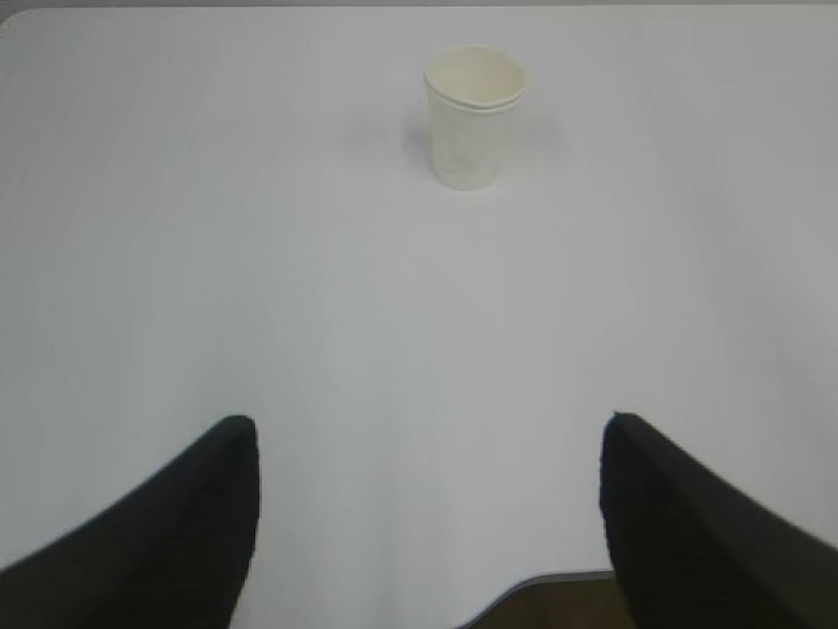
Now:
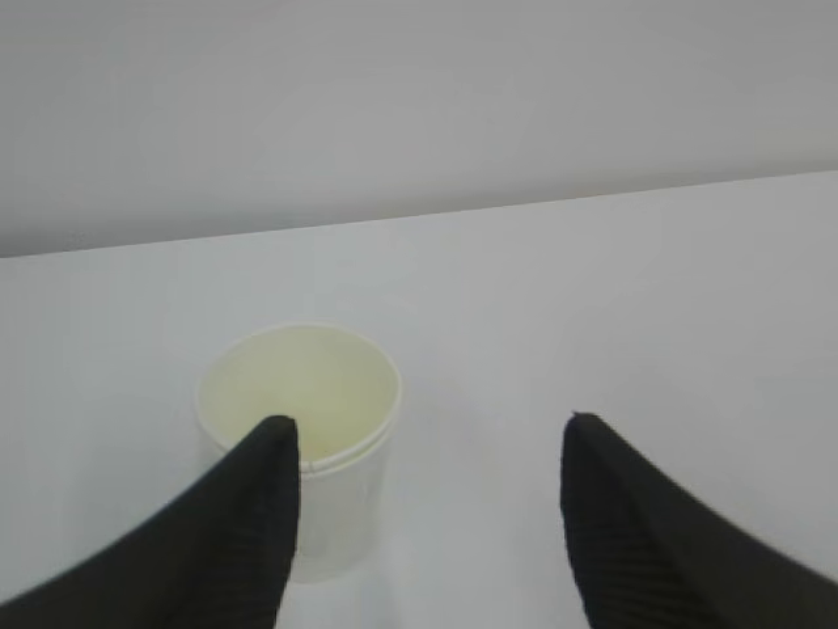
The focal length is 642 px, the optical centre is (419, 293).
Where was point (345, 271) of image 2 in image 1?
[492, 40]
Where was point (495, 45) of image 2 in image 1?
out of view
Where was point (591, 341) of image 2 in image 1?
[651, 101]
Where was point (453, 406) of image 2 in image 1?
[553, 126]
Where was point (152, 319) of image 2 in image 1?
[371, 56]
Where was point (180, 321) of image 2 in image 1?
[387, 59]
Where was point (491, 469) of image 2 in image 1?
[570, 158]
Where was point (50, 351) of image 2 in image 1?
[314, 67]
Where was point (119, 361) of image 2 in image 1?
[355, 77]
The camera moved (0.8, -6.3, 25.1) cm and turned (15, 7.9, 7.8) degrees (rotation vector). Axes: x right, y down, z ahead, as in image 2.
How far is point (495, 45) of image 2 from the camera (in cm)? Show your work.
Match in image 1: out of view, so can't triangulate
Estimated depth ≈ 45.5 cm
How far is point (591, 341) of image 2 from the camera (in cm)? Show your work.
Match in image 1: (651, 101)
Lens distortion: small
Without the rotation = (651, 101) rotated by (-15, -7.9, -7.8) degrees = (532, 257)
Shift in y = 257 - 341 = -84 px
Pixels from centre = 257 - 293 = -36 px
Depth = (focal length · move down - pixels from centre · move ahead) / shift = (642 · (-6.3) - (-36) · 25.1) / (-84) = (-4044.6 - (-903.6)) / (-84) = -3141 / (-84) = 37.4 cm
